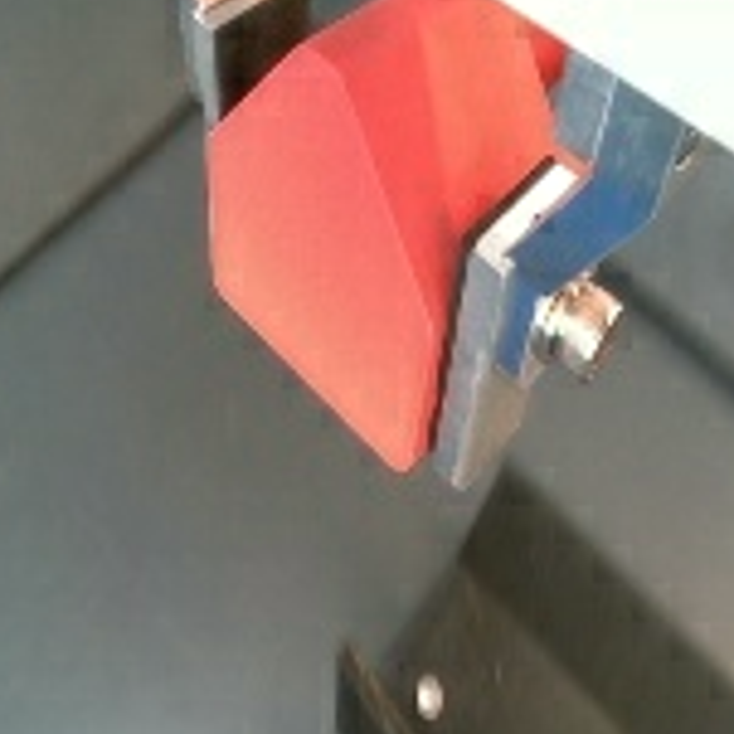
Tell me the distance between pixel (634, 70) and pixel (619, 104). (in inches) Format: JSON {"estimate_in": 0.9}
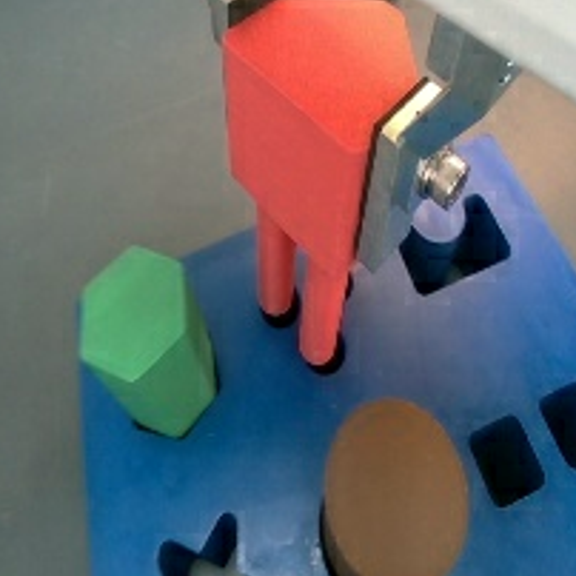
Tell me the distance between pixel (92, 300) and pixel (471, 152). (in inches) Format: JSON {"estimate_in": 7.7}
